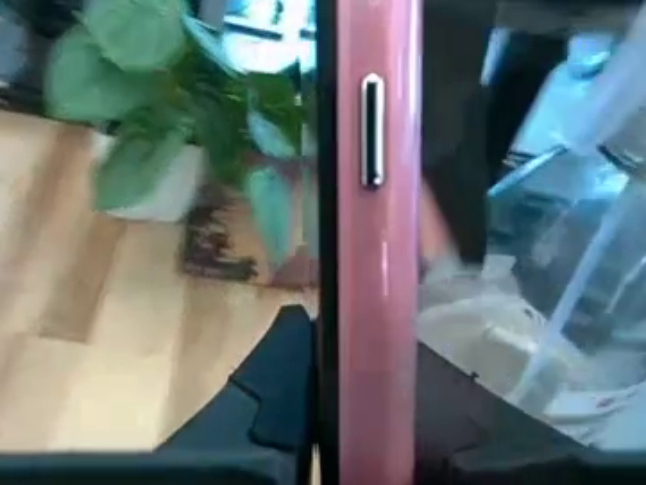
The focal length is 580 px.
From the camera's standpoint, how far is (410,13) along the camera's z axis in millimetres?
64

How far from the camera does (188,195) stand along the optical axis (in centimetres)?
36.2

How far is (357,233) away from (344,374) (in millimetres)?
16

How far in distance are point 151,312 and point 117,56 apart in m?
0.14

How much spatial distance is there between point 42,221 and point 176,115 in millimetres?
124

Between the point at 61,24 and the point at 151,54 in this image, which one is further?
the point at 61,24

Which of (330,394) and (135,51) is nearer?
(330,394)

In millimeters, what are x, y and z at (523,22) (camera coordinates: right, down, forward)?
(68, -75, 202)

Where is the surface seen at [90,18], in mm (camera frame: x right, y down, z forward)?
(-117, -112, 282)

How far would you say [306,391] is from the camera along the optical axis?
7.4cm

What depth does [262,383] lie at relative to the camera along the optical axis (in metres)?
0.07

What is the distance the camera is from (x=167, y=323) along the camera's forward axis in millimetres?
321

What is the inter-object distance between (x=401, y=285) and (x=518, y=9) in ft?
0.55

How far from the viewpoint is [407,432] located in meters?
0.07

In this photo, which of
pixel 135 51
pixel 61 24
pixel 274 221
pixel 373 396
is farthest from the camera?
pixel 61 24

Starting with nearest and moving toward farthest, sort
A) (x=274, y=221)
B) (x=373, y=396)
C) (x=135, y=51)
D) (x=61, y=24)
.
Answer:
(x=373, y=396) < (x=135, y=51) < (x=274, y=221) < (x=61, y=24)

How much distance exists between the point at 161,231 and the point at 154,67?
0.402 feet

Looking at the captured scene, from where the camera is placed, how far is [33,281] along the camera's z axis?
1.039 ft

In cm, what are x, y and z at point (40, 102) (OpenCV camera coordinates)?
(-21.8, -10.7, 43.1)

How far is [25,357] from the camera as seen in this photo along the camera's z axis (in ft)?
0.92

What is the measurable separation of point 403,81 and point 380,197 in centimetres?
1.3

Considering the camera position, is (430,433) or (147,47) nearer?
(430,433)

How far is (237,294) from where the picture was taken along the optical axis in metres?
0.35
